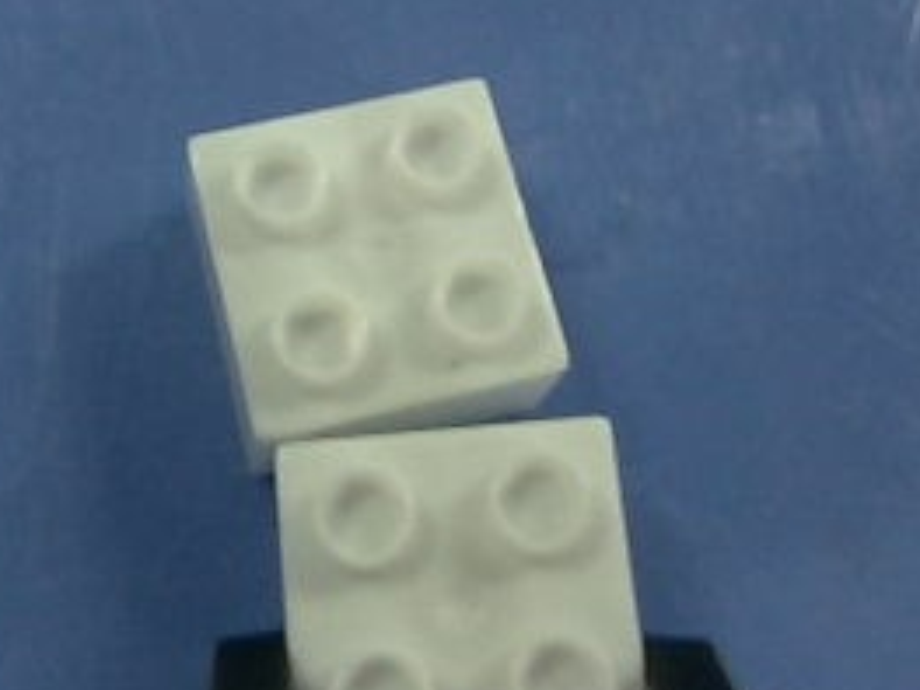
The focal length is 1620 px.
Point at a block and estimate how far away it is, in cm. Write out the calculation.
Location: (460, 590)
Endpoints: (289, 626), (631, 595)
Apparent size = √((631 - 289)² + (626 - 595)²) = 343 px
Real size ≈ 3.1 cm
Depth = focal length · real size / apparent size = 1620 · 3.1 / 343 = 14.6 cm
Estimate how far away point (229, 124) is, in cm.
18.4
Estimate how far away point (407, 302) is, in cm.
15.7
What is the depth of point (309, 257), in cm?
15.8
